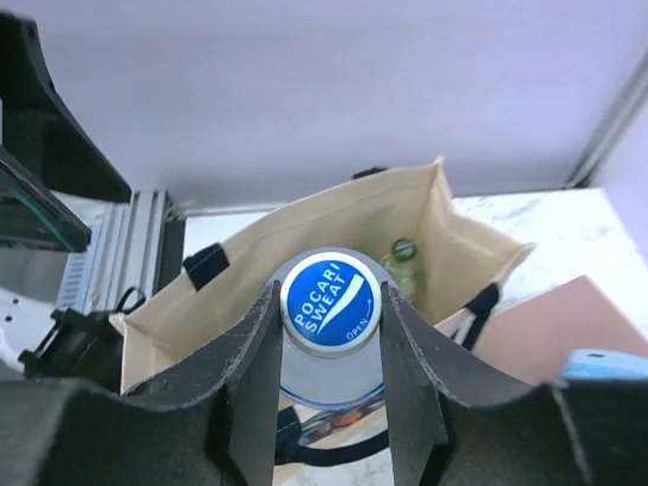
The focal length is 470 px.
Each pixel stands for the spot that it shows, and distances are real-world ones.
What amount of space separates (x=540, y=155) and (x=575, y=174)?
0.309ft

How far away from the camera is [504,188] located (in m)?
0.841

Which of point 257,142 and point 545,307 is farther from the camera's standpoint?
point 257,142

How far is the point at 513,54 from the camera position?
0.609 meters

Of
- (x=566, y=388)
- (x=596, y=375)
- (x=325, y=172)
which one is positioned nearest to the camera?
(x=566, y=388)

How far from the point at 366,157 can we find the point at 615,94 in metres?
0.387

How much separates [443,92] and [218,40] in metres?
0.312

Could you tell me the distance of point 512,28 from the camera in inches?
22.72

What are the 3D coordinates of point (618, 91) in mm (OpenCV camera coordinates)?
(442, -227, 674)

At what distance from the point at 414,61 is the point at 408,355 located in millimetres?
588

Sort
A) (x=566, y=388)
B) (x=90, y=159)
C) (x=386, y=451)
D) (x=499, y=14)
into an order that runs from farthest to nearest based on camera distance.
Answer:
(x=499, y=14)
(x=90, y=159)
(x=386, y=451)
(x=566, y=388)

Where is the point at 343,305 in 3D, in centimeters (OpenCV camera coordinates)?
(0.5, 1.7, 12.7)

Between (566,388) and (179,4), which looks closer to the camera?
(566,388)

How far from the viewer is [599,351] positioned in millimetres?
514

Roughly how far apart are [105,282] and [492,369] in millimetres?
686

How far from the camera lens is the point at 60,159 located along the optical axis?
0.974ft

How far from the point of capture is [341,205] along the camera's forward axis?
1.488ft

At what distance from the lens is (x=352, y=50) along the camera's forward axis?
0.586 m

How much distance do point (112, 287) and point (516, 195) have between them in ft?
2.130

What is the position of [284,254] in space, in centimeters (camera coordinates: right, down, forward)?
(-3.9, 1.2, 46.6)

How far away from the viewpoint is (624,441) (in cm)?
3.1

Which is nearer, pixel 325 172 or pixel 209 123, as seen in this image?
pixel 209 123

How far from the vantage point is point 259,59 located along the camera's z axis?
58.6 cm
